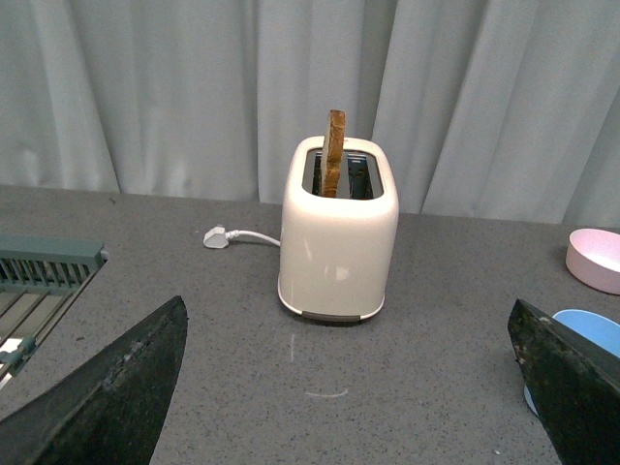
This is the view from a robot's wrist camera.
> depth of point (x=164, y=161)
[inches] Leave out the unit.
28.4
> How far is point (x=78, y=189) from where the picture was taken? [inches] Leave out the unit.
29.5
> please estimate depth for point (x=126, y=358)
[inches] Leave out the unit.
2.9
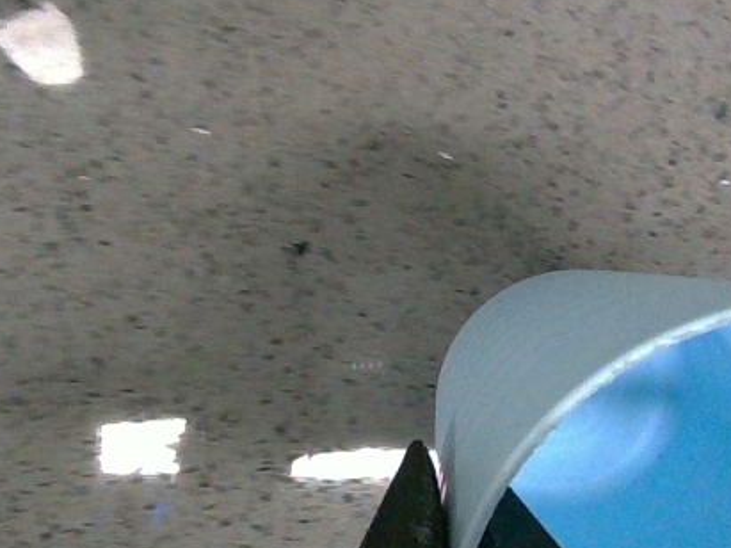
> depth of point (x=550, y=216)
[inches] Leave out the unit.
7.5
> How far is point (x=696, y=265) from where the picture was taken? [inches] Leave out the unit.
7.8
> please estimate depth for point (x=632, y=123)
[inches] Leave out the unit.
7.6
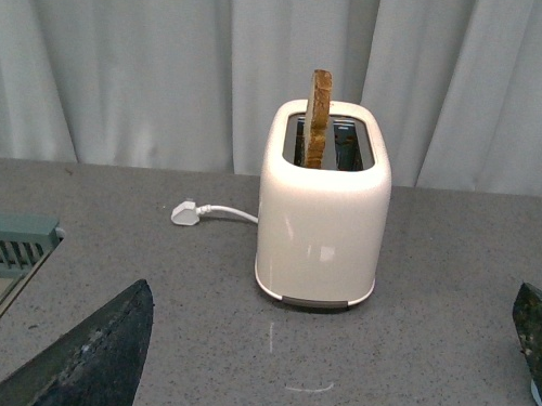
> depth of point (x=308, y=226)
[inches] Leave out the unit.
16.3
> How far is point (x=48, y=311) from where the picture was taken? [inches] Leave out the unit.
18.6
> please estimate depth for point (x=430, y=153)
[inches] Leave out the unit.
26.8
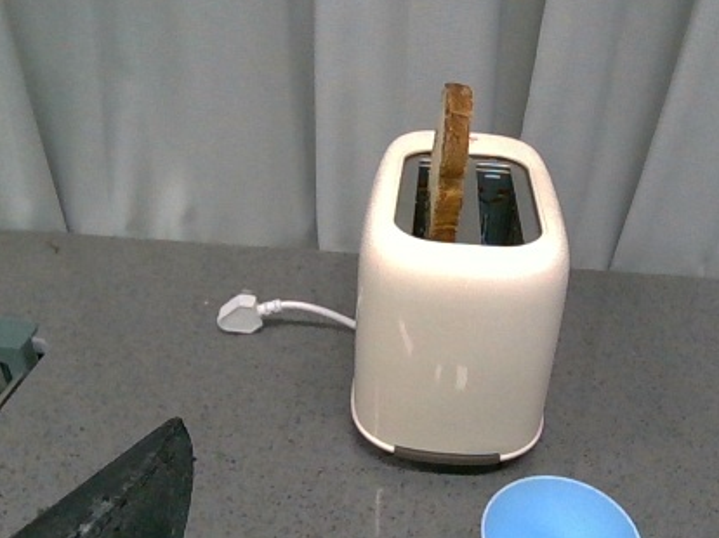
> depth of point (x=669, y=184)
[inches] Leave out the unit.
25.8
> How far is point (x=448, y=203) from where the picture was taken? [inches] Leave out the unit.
16.1
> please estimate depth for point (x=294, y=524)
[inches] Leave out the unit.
16.9
